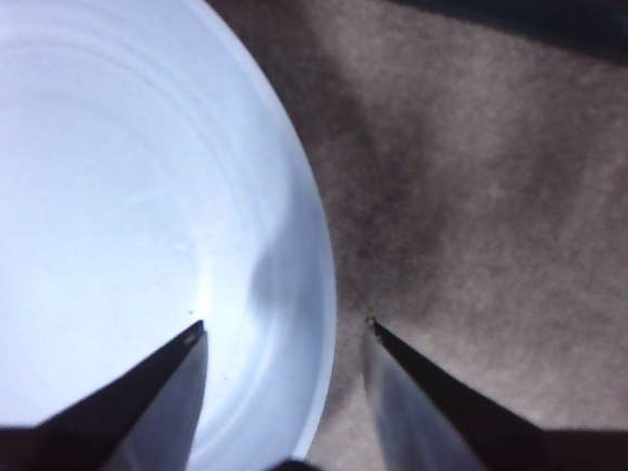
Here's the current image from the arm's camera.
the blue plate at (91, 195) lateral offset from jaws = Left 6.0 centimeters
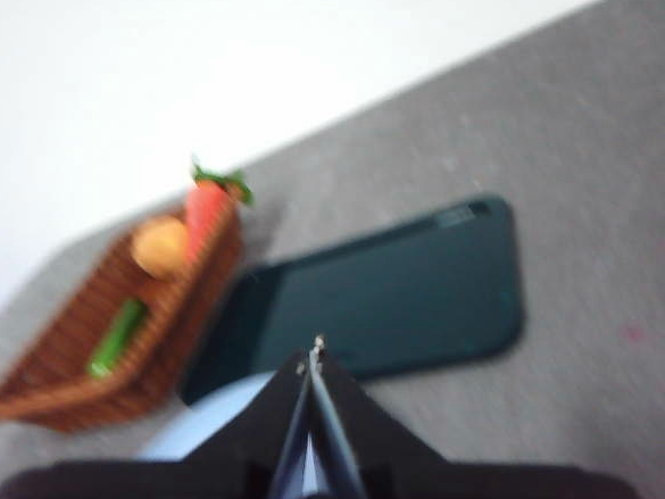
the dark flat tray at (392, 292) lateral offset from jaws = Right 6.1 centimeters
